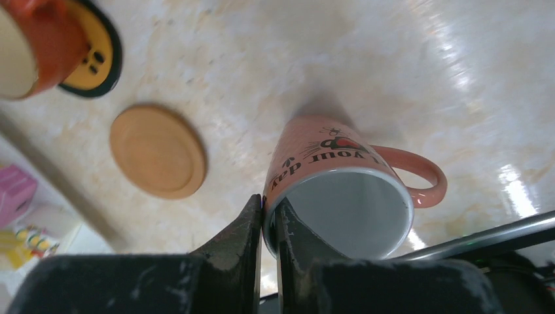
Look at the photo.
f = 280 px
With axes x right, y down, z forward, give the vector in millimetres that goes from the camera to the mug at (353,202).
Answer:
(42, 24, 157)
